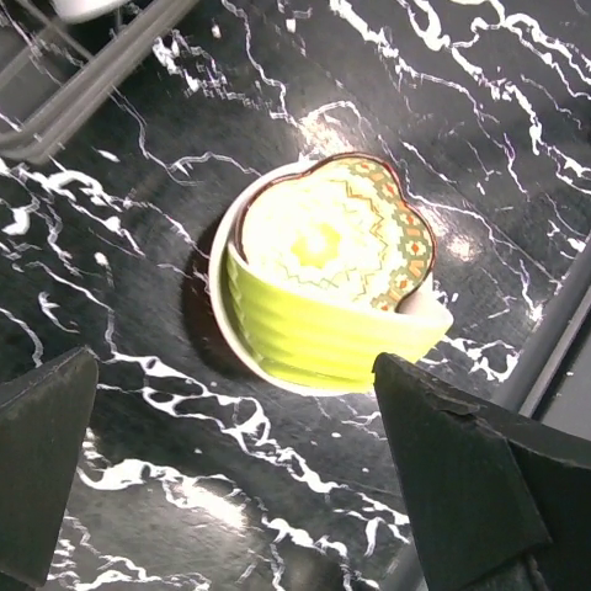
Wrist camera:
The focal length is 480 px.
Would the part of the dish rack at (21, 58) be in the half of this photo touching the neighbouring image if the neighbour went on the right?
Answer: No.
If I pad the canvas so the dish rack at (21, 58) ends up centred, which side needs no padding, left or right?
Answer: Right.
